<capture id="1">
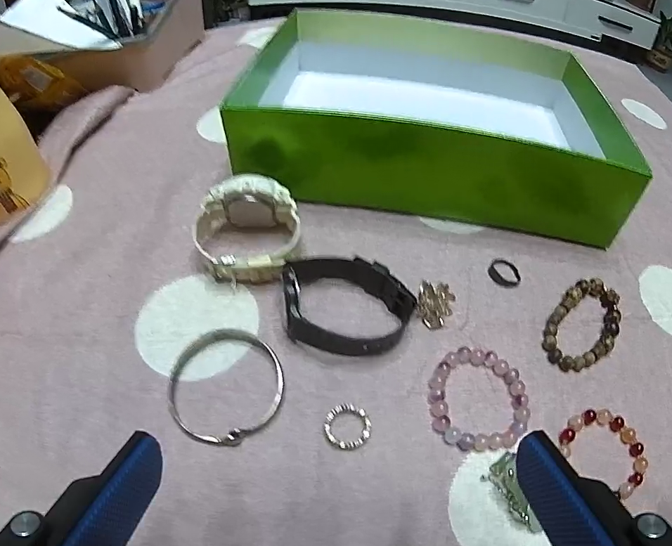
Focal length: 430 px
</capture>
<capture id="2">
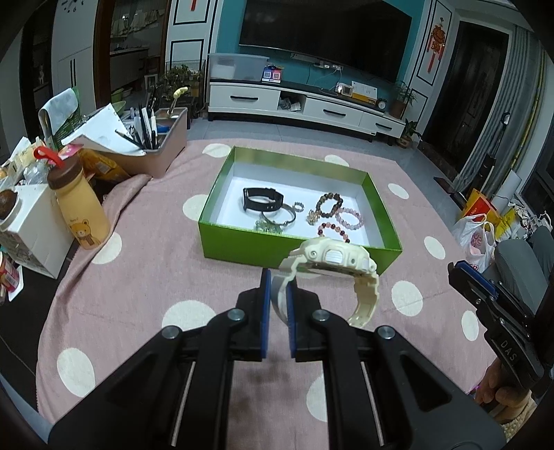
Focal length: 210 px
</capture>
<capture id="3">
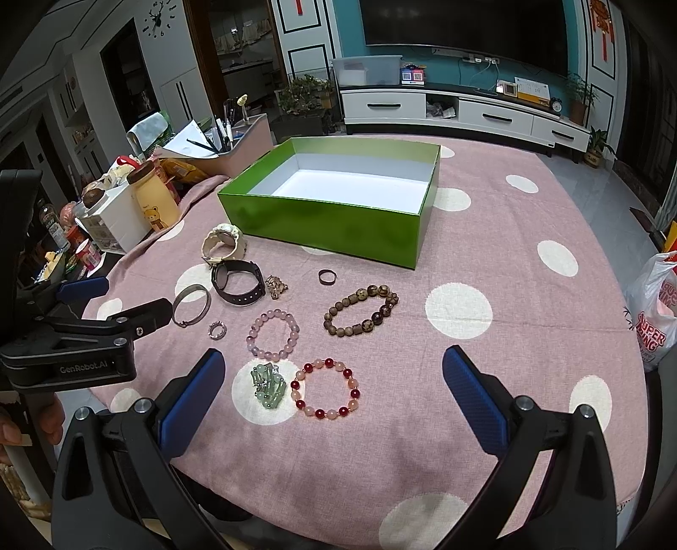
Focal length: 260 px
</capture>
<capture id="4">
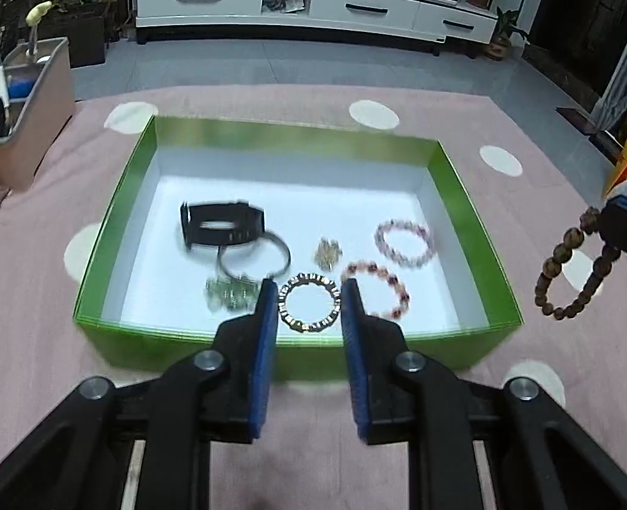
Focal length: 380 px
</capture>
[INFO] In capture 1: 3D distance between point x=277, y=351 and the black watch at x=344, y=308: 2 inches
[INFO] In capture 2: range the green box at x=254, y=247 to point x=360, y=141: 84 inches
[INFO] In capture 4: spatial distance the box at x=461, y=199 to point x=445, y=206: 1 inch
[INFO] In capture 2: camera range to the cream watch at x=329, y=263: 4 inches
